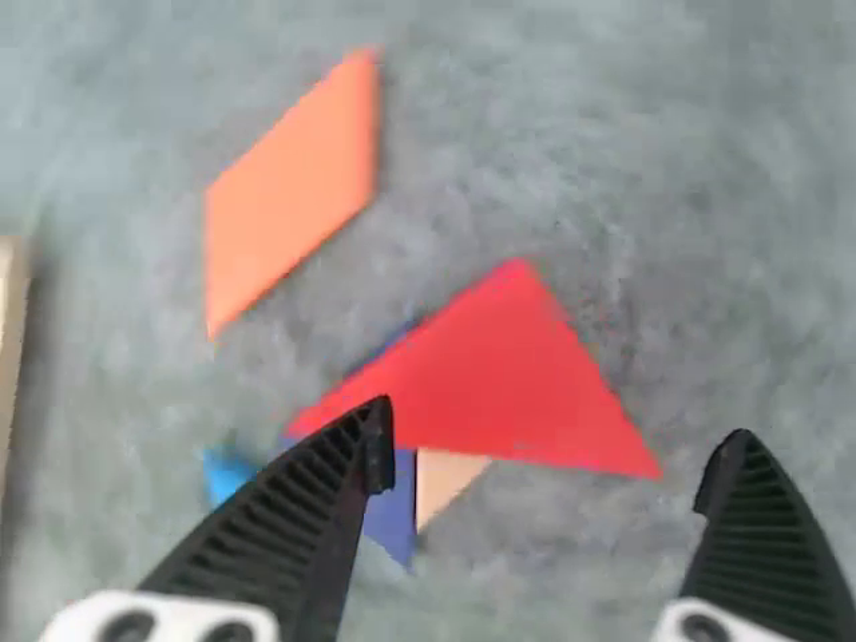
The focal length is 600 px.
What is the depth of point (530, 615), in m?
0.171
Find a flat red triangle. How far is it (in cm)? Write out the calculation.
Pixel: (495, 376)
Edges: (474, 455), (495, 269)
Size in pixels = √((495 − 474)² + (455 − 269)²) = 187 px
Actual size ≈ 4.7 cm
Distance from the camera = focal length × actual size / size in pixels = 600 × 4.7 / 187 = 15.1 cm
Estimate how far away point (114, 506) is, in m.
0.155
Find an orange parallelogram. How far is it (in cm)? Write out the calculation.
Pixel: (288, 194)
Edges: (250, 149), (331, 235)
Size in pixels = √((331 − 250)² + (235 − 149)²) = 118 px
Actual size ≈ 2.6 cm
Distance from the camera = focal length × actual size / size in pixels = 600 × 2.6 / 118 = 13.2 cm
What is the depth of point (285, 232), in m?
0.138
